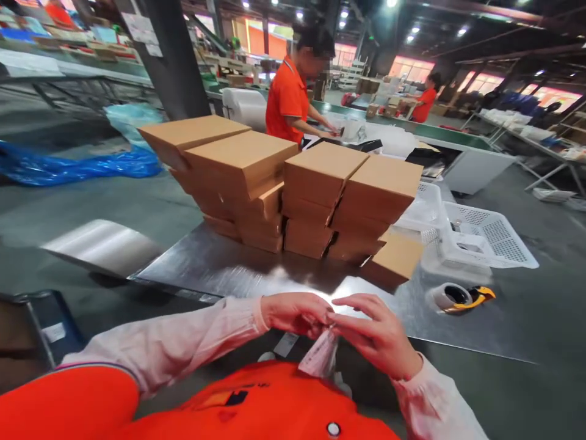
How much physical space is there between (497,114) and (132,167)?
21.960 ft

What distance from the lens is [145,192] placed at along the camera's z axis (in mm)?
2113

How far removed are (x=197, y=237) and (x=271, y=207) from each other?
15.64 inches

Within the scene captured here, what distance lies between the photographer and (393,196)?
35.0cm

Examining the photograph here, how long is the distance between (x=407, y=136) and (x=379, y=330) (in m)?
1.932

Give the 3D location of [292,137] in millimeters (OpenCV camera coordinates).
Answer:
(2, -771, 1394)

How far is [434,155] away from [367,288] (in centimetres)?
99.5

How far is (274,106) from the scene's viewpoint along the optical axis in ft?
3.888

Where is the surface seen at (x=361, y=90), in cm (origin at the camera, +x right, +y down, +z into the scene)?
(209.1, -525.8, 569.9)

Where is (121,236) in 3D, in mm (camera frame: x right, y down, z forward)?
(-927, 122, 1256)

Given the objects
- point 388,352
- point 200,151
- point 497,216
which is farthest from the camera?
point 497,216

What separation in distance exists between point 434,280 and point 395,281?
0.669ft

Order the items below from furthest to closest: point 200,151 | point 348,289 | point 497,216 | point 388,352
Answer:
point 497,216 → point 348,289 → point 200,151 → point 388,352

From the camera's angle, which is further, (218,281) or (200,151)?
(218,281)

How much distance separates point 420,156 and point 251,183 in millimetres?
986

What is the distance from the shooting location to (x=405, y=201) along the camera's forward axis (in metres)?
0.344

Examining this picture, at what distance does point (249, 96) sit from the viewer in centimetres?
172.1

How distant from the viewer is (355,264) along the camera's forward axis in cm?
67.3

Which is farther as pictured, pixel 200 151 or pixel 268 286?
pixel 268 286

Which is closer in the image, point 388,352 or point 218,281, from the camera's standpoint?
point 388,352

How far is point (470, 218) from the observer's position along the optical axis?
812 mm

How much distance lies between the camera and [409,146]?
147.3 centimetres

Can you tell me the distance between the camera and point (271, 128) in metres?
1.297
